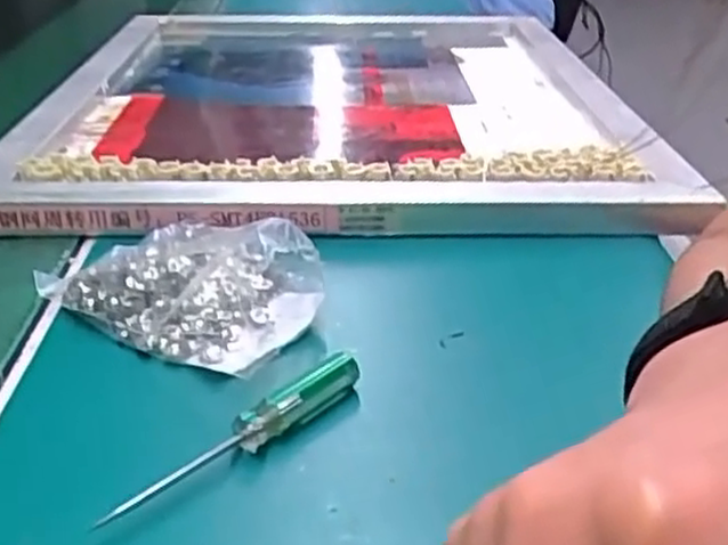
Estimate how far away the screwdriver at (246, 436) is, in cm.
30.8
